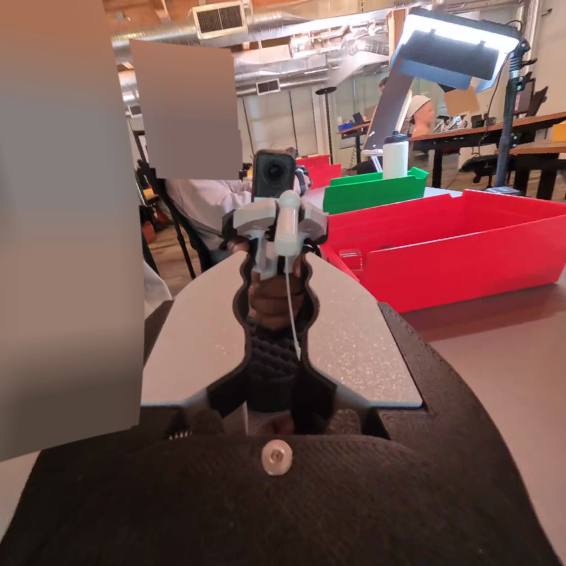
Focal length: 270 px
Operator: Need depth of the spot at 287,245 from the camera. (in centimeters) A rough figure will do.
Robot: 14
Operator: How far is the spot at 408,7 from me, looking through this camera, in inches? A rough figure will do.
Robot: 156
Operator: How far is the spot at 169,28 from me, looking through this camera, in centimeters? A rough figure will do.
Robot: 351
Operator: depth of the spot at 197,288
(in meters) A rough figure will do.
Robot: 0.10
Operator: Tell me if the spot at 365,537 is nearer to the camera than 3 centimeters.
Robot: nope
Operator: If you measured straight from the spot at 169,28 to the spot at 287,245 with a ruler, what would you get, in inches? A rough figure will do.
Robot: 200
